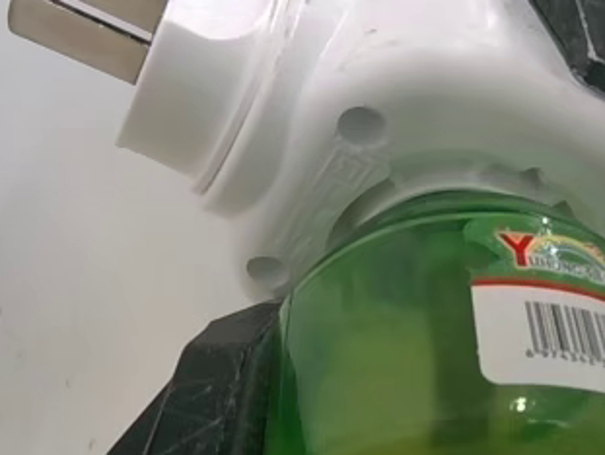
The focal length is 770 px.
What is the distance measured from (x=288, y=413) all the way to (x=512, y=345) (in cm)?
2.2

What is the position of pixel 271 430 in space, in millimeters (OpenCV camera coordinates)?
(-3, 20, 74)

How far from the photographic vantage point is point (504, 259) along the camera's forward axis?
0.069 metres

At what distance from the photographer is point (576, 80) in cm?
8.4

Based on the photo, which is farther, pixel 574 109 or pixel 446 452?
pixel 574 109

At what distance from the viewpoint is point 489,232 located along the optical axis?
7.1cm

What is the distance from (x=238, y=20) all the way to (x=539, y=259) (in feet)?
0.159

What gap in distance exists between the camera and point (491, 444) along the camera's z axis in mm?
59

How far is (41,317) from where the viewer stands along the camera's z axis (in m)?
0.374

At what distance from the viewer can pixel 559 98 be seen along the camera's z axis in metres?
0.082

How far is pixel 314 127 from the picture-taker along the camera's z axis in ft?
0.277

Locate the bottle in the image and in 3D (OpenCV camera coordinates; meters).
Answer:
(493, 442), at (0.015, 0.017, 0.059)

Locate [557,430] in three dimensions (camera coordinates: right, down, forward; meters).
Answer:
(0.020, 0.016, 0.058)

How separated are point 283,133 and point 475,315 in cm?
3.4

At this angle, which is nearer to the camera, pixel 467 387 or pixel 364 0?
pixel 467 387

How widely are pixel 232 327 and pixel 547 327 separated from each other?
34 millimetres

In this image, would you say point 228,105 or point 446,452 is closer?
point 446,452

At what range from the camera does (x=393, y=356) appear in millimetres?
66
